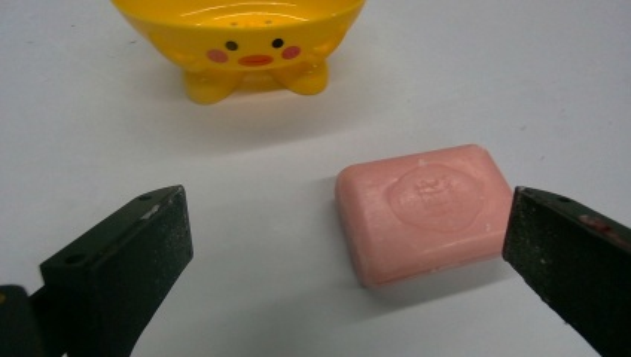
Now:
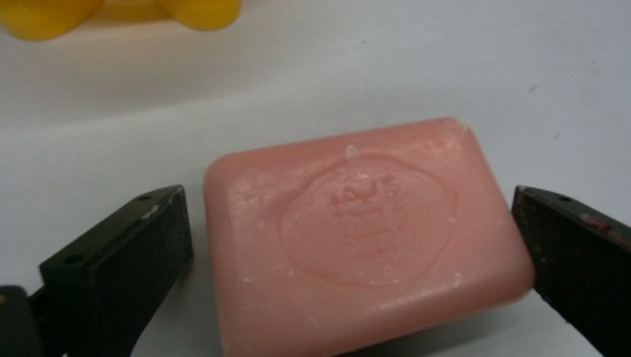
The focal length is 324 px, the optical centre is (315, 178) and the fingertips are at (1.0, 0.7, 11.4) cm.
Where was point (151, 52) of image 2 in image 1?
[276, 109]
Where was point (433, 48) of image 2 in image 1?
[455, 103]
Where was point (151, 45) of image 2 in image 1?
[275, 105]
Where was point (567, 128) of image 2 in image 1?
[549, 153]
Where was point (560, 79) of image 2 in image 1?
[542, 122]
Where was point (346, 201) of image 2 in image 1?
[423, 187]
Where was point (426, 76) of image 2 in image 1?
[452, 121]
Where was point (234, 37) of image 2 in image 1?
[326, 99]
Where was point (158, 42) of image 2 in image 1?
[279, 103]
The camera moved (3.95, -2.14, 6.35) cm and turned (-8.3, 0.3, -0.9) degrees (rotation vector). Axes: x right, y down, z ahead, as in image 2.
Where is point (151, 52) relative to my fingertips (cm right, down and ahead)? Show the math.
In image 1: (276, 109)
Lens distortion: small
Without the rotation = (276, 109) rotated by (8.3, -0.3, 0.9) degrees = (274, 57)
Disparity in x = 274 − 151 = 123 px
Pixels from centre = 274 − 315 = -41 px
Depth = (focal length × move right − pixels from centre × move ahead) ÷ disparity = (324 × 3.95 − (-41) × 6.35) ÷ 123 = (1279.8 − (-260.35)) ÷ 123 = 1540.15 ÷ 123 = 12.5 cm
Right of the camera = (x − centre x) × depth ÷ focal length = (151 − 315) × 12.5 ÷ 324 = -6.3 cm
Down from the camera = (y − centre y) × depth ÷ focal length = (52 − 178) × 12.5 ÷ 324 = -4.9 cm
From the fingertips = (right, down, depth) − fingertips = (-6.3, -4.9, 12.5) − (1.0, 0.7, 11.4) = (-7.3, -5.6, 1.1) cm
Would closing now pinch that exact spot? no
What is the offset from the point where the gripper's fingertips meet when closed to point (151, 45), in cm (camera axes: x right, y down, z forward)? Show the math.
In image 1: (275, 105)
Lens distortion: small
Without the rotation = (275, 105) rotated by (8.3, -0.3, 0.9) degrees = (273, 53)
Disparity in x = 273 − 151 = 122 px
Pixels from centre = 273 − 315 = -42 px
Depth = (focal length × move right − pixels from centre × move ahead) ÷ disparity = (324 × 3.95 − (-42) × 6.35) ÷ 122 = (1279.8 − (-266.7)) ÷ 122 = 1546.5 ÷ 122 = 12.7 cm
Right of the camera = (x − centre x) × depth ÷ focal length = (151 − 315) × 12.7 ÷ 324 = -6.4 cm
Down from the camera = (y − centre y) × depth ÷ focal length = (45 − 178) × 12.7 ÷ 324 = -5.2 cm
From the fingertips = (right, down, depth) − fingertips = (-6.4, -5.2, 12.7) − (1.0, 0.7, 11.4) = (-7.4, -5.9, 1.3) cm
Would closing now pinch that exact spot? no
